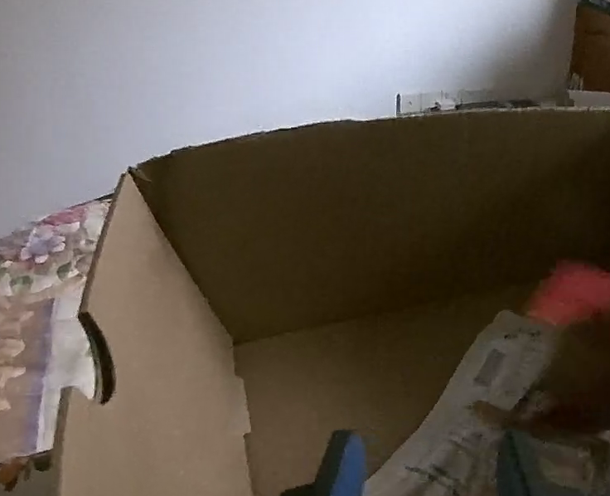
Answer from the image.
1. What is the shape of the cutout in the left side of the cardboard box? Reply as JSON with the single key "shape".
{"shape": "rounded"}
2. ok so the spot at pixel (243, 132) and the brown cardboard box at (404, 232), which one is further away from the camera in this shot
the spot at pixel (243, 132)
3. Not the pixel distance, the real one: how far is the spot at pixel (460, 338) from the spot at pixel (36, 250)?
about 0.86m
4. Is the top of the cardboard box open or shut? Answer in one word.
Open
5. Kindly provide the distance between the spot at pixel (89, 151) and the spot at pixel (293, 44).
about 0.80m
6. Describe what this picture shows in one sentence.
A view into a brown cardboard box with a pale plastic-looking package and something red at the right, with flower-patterned fabric outside the box on the left and a plain pale wall behind.
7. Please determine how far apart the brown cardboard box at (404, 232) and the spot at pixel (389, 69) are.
about 1.64m
